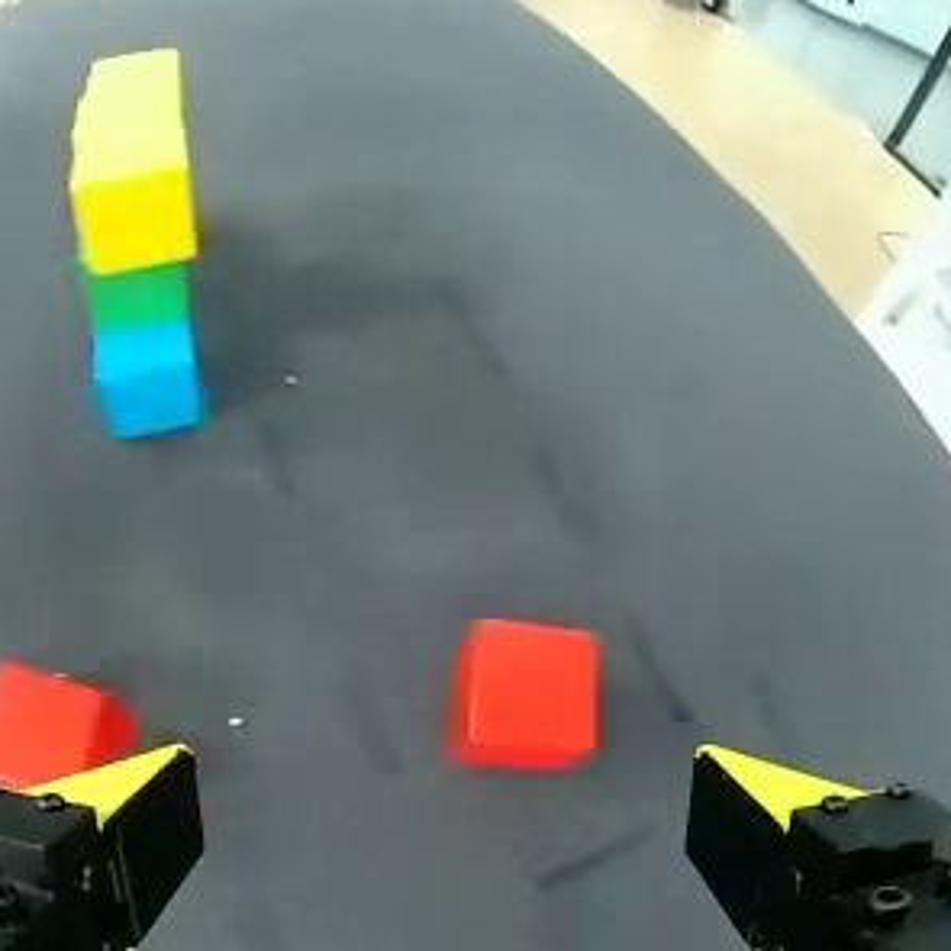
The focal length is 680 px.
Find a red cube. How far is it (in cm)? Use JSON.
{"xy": [523, 710], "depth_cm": 15.1}
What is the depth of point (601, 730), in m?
0.182
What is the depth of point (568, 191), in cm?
31.5
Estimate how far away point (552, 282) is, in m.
0.274
